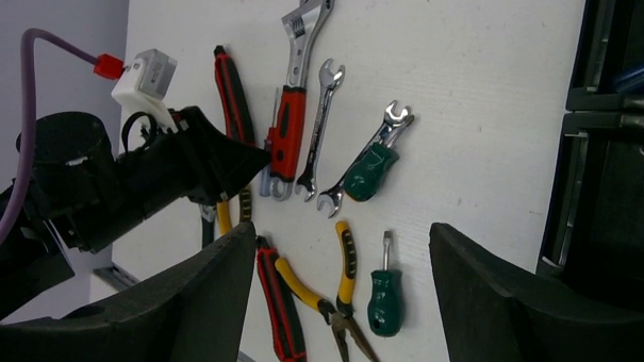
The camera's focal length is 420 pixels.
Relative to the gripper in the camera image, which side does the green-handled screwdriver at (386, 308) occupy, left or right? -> right
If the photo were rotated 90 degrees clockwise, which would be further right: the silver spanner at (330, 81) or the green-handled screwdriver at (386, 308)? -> the silver spanner
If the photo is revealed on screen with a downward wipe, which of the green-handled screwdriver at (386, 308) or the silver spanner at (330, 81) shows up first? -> the silver spanner
